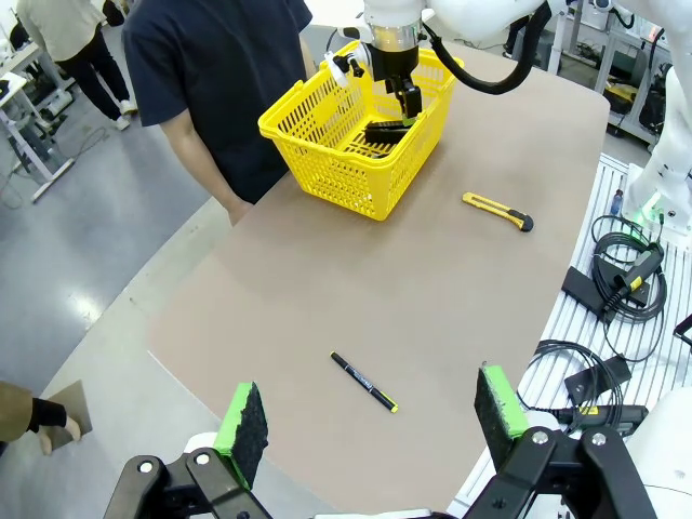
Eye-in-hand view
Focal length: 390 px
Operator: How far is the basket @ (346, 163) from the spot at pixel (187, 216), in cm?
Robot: 171.7 cm
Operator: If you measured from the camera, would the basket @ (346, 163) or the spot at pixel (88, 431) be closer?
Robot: the basket @ (346, 163)
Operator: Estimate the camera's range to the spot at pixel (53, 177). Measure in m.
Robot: 2.458 m
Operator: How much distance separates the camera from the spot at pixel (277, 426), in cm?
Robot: 54.9 cm
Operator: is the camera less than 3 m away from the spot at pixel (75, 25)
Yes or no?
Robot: yes
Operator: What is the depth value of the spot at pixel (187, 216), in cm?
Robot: 205.3 cm
